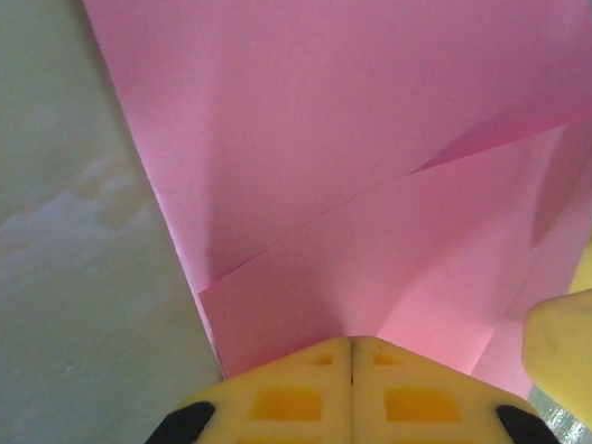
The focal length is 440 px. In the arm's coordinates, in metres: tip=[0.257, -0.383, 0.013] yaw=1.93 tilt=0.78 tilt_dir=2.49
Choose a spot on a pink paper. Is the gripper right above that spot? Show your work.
Pink paper: at (373, 116)
Spot straight below the gripper: (352, 331)
Gap right in the picture ~ 0.003 m
Gap up in the picture ~ 0.046 m
Picture right, in the arm's axes = (cos(yaw), sin(yaw)) = (cos(1.93), sin(1.93)) = (-0.352, 0.936)
Picture up, in the arm's axes = (-sin(yaw), cos(yaw)) = (-0.936, -0.352)
Move = gap right * picture right + gap up * picture up = 0.003 * (-0.352, 0.936) + 0.046 * (-0.936, -0.352) = (-0.044, -0.013) m
Goal = tip + move = (0.257, -0.383) + (-0.044, -0.013) = (0.213, -0.396) m
Length of the move = sqrt((-0.044)**2 + (-0.013)**2) = 0.046 m
Lined up (within 0.02 m)? 0.046 >= 0.02, so no
